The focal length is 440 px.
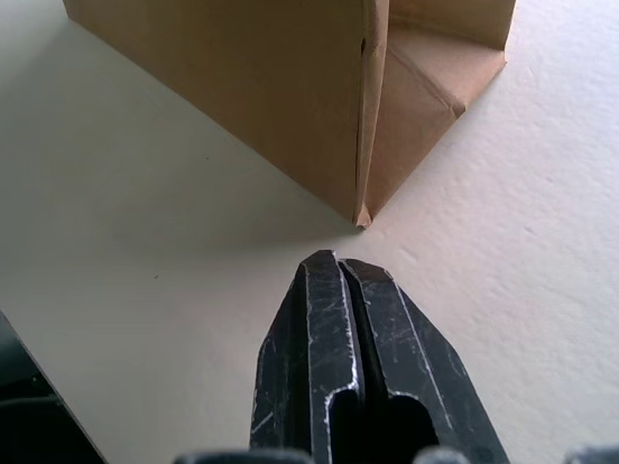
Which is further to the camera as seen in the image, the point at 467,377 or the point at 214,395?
the point at 214,395

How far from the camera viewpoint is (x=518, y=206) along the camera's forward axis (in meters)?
0.139

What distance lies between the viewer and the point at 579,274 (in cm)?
12.8

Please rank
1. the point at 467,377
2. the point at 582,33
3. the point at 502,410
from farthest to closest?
the point at 582,33
the point at 502,410
the point at 467,377

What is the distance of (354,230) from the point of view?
141mm

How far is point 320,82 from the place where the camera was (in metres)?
0.103

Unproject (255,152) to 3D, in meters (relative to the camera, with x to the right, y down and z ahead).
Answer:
(-0.019, -0.028, 0.156)

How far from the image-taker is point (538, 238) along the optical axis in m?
0.134

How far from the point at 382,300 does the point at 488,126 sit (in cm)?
10.6

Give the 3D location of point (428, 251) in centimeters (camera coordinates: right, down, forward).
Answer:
(3.7, 0.6, 13.6)

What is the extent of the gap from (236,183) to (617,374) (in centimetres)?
12.5

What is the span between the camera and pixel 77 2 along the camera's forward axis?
0.591 feet

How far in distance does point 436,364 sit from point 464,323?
0.224ft

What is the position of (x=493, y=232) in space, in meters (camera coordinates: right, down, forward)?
(0.057, 0.000, 0.136)

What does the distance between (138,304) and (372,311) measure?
9.5cm

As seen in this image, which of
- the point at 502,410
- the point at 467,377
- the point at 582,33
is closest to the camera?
the point at 467,377

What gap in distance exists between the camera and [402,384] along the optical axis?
59mm

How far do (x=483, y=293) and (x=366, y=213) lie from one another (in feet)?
0.138

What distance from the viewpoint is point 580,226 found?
134 mm

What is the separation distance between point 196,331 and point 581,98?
15.1 cm

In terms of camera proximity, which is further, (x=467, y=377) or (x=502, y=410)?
(x=502, y=410)

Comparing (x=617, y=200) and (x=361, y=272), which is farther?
(x=617, y=200)

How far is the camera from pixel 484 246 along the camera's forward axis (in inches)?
5.32
